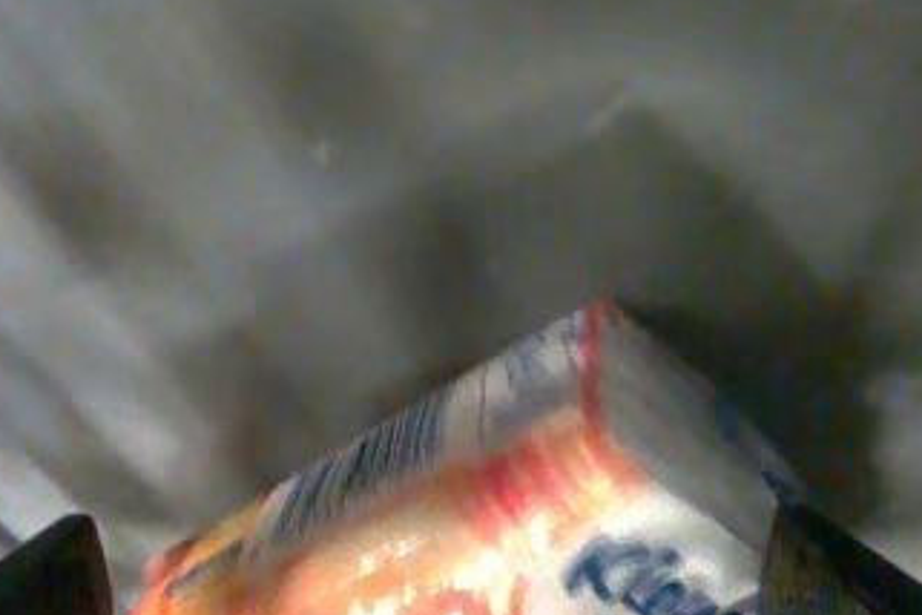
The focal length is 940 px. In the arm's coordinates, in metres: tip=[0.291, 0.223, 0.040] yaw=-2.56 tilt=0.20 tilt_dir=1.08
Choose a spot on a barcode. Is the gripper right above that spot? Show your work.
Barcode: pixel (397, 446)
Going straight down, the gripper lands at: (432, 561)
Error right in the image ≈ -0.005 m
Error up in the image ≈ 0.011 m
Image right, in the arm's axes = (cos(yaw), sin(yaw)) = (cos(-2.56), sin(-2.56)) = (-0.836, -0.549)
Image up, in the arm's axes = (-sin(yaw), cos(yaw)) = (0.549, -0.836)
Move = error right × image right + error up × image up = -0.005 × (-0.836, -0.549) + 0.011 × (0.549, -0.836) = (0.010, -0.006) m
Goal = tip + move = (0.291, 0.223) + (0.010, -0.006) = (0.301, 0.217) m
Distance to move = √(0.010² + (-0.006)²) = 0.012 m
Lined up (within 0.02 m)? 0.012 < 0.02, so yes
